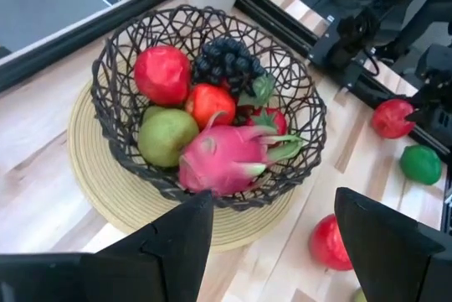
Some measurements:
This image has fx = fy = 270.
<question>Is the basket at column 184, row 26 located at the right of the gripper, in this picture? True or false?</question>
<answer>False</answer>
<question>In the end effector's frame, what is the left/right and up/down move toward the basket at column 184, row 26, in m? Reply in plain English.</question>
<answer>To center the basket at column 184, row 26 on the tool axis, the gripper moves 0.111 m left and 0.097 m up.</answer>
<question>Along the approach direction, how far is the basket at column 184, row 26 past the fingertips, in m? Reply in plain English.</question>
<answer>The fingertips would come level with the basket at column 184, row 26 after a forward move of 0.357 m.</answer>
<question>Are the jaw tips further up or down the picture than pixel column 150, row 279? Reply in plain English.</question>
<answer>In the picture, the jaw tips appear further up.</answer>
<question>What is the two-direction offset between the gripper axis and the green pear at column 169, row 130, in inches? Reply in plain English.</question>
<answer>Aligning the claw with the green pear at column 169, row 130 in the tool frame takes 4.4 in left and 1.3 in down.</answer>
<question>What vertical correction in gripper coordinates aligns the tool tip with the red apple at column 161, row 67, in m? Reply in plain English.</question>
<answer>The up/down offset of the red apple at column 161, row 67 from the tool axis, in the gripper frame, is 0.041 m up.</answer>
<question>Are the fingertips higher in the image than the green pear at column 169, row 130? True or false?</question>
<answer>False.</answer>
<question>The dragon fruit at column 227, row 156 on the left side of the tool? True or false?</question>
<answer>True</answer>
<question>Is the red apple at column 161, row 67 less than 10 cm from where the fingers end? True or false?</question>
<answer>False</answer>
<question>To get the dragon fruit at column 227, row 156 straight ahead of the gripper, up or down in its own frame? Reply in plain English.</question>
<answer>To aim directly at the dragon fruit at column 227, row 156, the end effector must shift, in its own frame, down.</answer>
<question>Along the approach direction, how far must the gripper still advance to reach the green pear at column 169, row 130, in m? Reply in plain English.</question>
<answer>Along where the gripper points, the separation between its tips and the green pear at column 169, row 130 is 0.230 m.</answer>
